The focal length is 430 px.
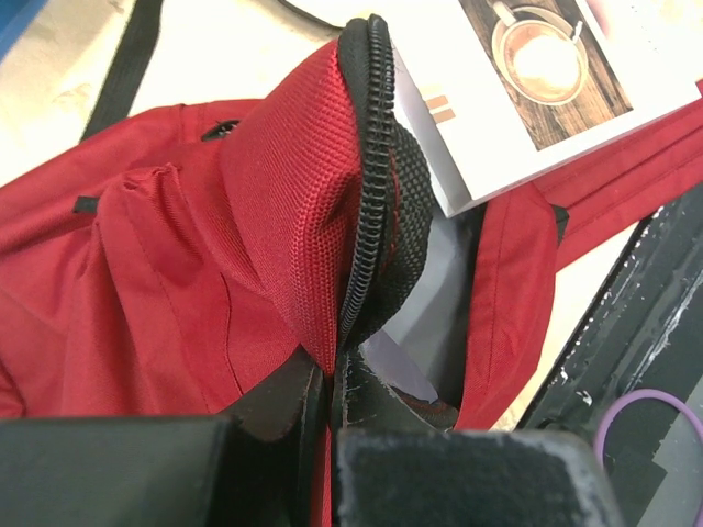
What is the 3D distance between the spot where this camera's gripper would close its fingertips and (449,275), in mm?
214

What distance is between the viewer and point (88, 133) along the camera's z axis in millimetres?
342

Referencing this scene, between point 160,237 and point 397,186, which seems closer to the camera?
point 397,186

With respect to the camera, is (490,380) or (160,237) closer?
(160,237)

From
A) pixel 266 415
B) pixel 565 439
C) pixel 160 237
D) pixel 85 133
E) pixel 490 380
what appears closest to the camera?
pixel 565 439

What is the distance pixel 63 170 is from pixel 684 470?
52.9 cm

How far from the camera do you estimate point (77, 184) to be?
0.872 feet

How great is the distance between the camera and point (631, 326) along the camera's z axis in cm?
36.7

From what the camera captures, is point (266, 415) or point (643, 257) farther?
point (643, 257)

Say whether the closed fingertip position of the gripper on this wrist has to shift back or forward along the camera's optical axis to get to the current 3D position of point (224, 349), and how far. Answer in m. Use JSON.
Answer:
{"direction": "forward", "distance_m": 0.074}

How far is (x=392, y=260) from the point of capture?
103 mm

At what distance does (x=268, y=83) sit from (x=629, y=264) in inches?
13.66

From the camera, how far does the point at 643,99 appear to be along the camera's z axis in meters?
0.313

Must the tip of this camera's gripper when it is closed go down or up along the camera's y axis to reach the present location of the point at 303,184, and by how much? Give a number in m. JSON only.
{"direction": "up", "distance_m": 0.042}

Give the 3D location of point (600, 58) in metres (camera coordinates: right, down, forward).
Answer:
(0.178, -0.154, 0.312)

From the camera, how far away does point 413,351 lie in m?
0.335

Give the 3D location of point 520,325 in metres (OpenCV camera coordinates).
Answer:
(0.111, 0.040, 0.294)

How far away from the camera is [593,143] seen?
11.81 inches

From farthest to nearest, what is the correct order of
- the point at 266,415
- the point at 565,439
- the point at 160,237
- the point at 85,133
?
the point at 85,133 > the point at 160,237 > the point at 266,415 > the point at 565,439

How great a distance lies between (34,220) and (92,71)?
0.159 metres

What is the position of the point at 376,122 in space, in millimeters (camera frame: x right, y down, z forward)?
(3, -28, 83)

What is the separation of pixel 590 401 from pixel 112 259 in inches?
14.77

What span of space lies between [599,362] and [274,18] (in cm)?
40.3

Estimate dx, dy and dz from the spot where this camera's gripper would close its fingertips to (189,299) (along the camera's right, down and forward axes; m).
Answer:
(-0.083, -0.007, 0.082)

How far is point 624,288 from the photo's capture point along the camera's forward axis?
369 mm

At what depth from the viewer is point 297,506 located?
62mm

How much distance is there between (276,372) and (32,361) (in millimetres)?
244
